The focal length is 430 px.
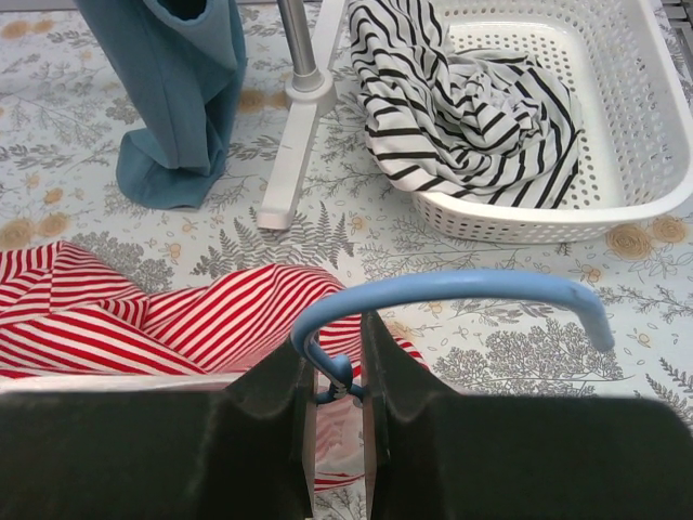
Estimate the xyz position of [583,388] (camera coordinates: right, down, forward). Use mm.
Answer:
(189, 99, 338)

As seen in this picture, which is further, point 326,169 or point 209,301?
point 326,169

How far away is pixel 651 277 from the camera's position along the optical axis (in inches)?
14.69

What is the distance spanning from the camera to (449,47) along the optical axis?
477 mm

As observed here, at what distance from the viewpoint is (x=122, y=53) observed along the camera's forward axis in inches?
11.93

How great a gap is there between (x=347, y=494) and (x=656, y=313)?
0.978 feet

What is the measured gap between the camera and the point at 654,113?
37.1 centimetres

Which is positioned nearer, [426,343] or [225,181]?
[426,343]

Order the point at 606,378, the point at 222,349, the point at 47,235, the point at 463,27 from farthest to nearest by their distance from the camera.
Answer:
the point at 463,27
the point at 47,235
the point at 606,378
the point at 222,349

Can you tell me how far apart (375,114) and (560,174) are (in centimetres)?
19.8

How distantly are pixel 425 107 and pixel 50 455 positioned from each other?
0.348 metres

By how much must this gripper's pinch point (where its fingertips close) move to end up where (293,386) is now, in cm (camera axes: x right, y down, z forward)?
(-0.9, 0.4, -6.7)

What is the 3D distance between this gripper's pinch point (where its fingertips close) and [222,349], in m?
0.198

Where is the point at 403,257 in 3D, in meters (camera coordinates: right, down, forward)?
(0.053, -0.007, 0.398)

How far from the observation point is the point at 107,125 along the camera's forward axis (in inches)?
19.61

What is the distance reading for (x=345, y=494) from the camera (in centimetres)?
31.7

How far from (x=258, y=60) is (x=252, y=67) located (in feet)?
0.047

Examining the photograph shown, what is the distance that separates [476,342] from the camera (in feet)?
1.178

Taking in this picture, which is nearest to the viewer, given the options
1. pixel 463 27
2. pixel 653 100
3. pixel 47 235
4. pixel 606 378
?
pixel 606 378

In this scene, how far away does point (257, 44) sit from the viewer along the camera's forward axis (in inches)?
21.30

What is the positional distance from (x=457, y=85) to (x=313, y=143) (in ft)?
0.522

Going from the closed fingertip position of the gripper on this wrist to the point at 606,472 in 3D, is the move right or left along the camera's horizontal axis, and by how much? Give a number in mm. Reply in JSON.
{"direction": "right", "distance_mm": 20}

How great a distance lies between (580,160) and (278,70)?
1.172 ft

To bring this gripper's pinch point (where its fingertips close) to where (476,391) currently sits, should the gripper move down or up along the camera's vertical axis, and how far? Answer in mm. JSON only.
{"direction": "down", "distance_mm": 83}

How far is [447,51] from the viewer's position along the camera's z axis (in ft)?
1.551

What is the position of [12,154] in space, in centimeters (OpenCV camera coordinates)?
(-38.9, -12.8, 48.9)

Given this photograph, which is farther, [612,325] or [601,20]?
[601,20]
